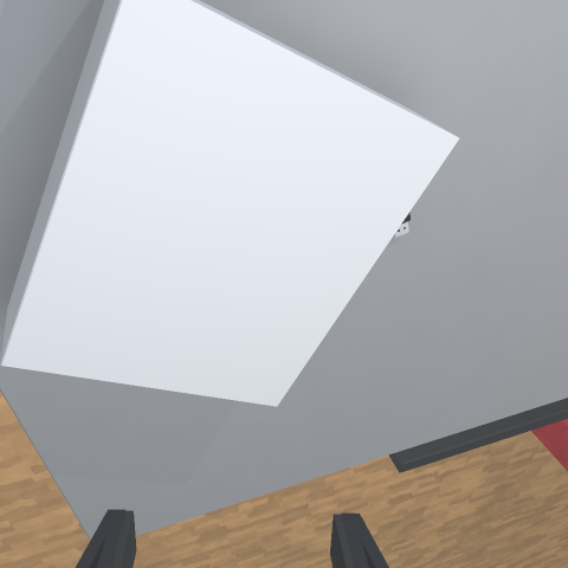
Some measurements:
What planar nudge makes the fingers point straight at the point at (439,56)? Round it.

0.14 meters right, 0.09 meters up.

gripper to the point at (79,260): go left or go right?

Left.

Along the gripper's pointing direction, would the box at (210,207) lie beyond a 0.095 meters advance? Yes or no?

Yes.

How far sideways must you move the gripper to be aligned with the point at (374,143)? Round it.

0.08 meters right.

